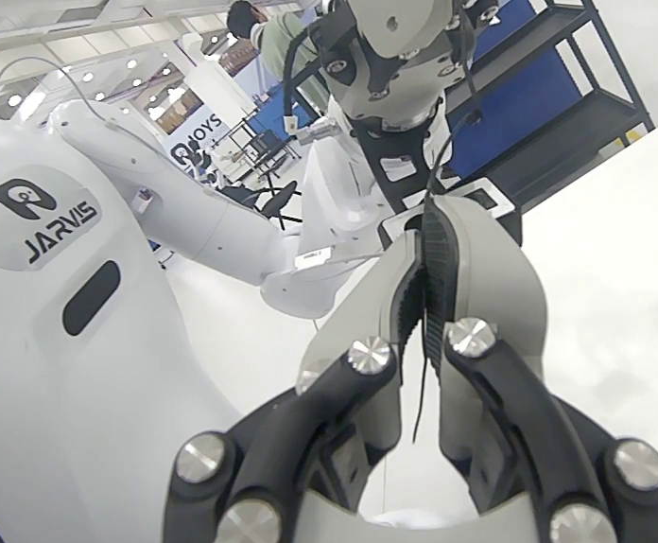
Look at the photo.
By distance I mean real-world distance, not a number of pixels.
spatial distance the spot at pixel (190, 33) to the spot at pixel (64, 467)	23.7 ft.
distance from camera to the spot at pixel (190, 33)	21.0 ft.
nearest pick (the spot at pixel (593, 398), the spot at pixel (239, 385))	The spot at pixel (593, 398).
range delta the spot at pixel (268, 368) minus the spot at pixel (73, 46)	-10.1 ft.
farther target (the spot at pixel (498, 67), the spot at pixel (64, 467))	The spot at pixel (498, 67).
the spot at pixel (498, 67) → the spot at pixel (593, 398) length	3.9 ft.
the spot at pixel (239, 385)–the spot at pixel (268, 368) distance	0.8 ft.
